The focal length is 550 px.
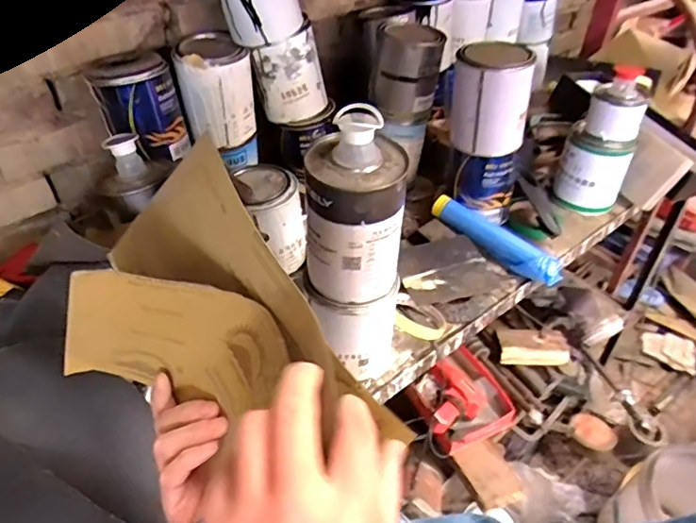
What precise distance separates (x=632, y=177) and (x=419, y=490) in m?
0.656

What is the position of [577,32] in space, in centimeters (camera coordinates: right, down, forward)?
(62.7, -62.4, 149.4)

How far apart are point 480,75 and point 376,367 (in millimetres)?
410

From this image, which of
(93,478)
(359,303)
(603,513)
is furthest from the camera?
(603,513)

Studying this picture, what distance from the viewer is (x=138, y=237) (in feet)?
1.312

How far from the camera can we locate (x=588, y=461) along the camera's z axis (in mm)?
1567

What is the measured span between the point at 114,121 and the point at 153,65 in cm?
9.1

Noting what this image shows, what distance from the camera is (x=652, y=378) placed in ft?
6.062

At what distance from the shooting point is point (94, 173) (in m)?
0.835

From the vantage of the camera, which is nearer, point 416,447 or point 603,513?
point 416,447

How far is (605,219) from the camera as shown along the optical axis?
3.113 ft

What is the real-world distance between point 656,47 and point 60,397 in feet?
4.613

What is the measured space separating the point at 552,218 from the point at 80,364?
695 mm

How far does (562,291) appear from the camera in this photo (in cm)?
128.8

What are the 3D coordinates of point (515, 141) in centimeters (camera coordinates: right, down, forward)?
(24.3, -17.5, 79.6)

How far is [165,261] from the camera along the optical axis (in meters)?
0.383

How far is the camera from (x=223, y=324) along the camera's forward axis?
1.149 ft

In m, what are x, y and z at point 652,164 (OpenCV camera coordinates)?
(0.524, -0.167, 0.942)

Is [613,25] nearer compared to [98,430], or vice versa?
[98,430]

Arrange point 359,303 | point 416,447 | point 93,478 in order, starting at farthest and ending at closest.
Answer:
1. point 416,447
2. point 359,303
3. point 93,478

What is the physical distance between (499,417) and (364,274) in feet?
2.180

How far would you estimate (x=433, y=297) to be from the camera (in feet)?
2.454

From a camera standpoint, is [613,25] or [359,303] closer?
[359,303]
